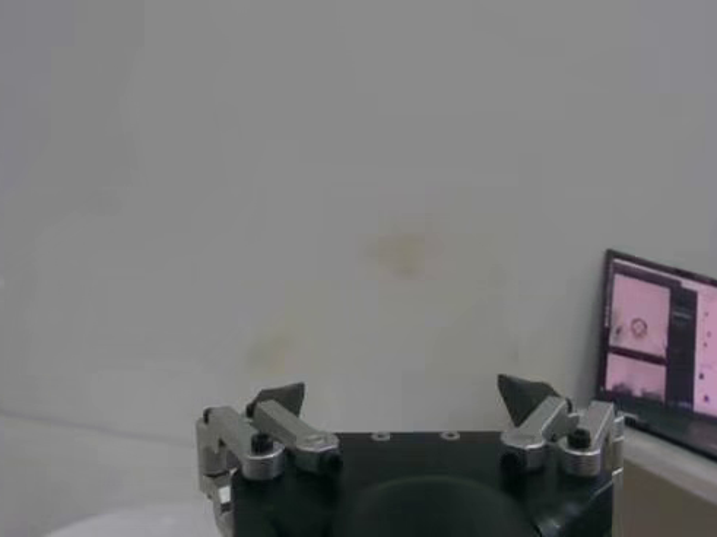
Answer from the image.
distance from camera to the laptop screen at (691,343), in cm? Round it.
about 76 cm

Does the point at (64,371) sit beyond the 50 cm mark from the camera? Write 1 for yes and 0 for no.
1

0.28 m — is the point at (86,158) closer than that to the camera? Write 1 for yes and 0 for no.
0

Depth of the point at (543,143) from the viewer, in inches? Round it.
about 30 in

